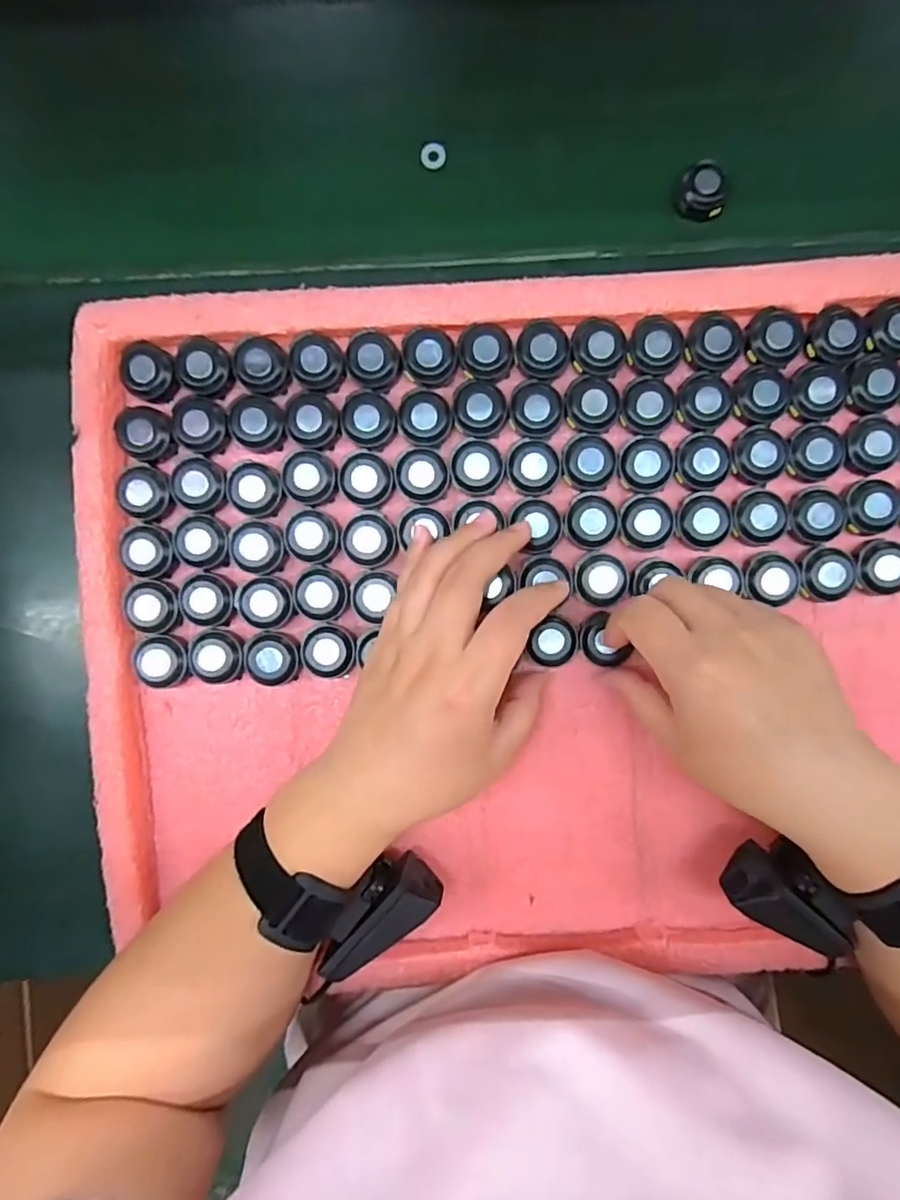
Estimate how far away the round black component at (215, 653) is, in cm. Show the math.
Edges: (188, 657), (242, 657)
True size: about 3.0 cm
Size in the image = 242 - 188 = 54 px
Focal length: about 570 px
Distance = focal length * true size / size in the image = 570 * 3.0 / 54 = 31.7 cm
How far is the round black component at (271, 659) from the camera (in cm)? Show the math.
Edges: (244, 659), (299, 659)
True size: about 3.0 cm
Size in the image = 299 - 244 = 55 px
Distance = focal length * true size / size in the image = 570 * 3.0 / 55 = 31.1 cm
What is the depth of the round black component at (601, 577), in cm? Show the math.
Edges: (575, 580), (627, 580)
True size: about 2.8 cm
Size in the image = 627 - 575 = 52 px
Distance = focal length * true size / size in the image = 570 * 2.8 / 52 = 30.7 cm
